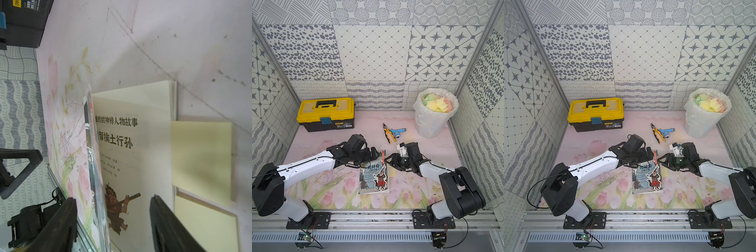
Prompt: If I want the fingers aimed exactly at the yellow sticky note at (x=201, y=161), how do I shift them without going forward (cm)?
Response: right: 7 cm; up: 2 cm

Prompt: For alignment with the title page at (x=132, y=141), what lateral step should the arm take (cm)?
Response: right: 2 cm

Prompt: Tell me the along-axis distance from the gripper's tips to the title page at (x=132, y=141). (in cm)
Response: 8 cm

